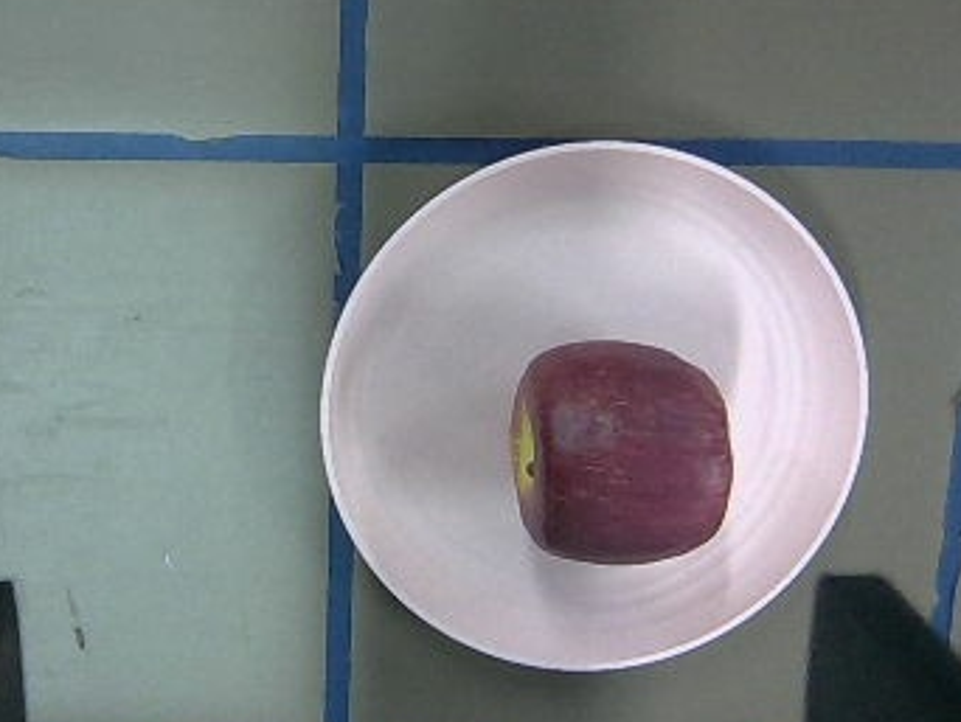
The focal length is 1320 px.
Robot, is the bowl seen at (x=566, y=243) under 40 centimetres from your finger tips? yes
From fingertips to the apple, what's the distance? The apple lies roughly 27.3 centimetres from the fingertips.
